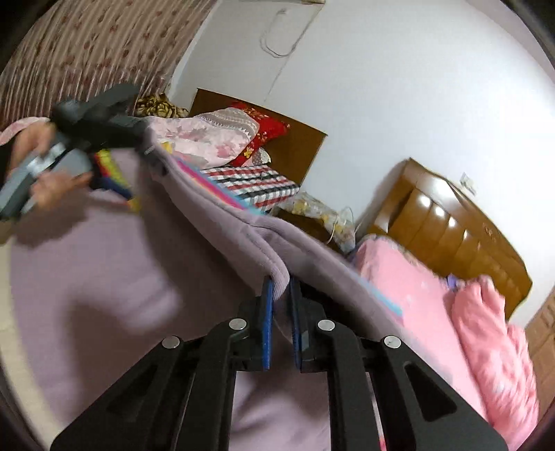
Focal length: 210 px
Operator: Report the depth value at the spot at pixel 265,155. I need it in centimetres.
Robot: It's 161.3 centimetres away.
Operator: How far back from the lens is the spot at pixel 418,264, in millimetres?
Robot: The camera is 1140 millimetres from the spot at pixel 418,264.
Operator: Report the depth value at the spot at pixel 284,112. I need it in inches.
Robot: Looks like 61.9 inches.
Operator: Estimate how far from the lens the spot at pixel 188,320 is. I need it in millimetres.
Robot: The depth is 190 millimetres.
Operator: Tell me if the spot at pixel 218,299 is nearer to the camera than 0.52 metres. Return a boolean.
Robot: true
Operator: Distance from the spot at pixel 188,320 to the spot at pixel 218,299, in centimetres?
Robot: Estimated: 4.7 centimetres.
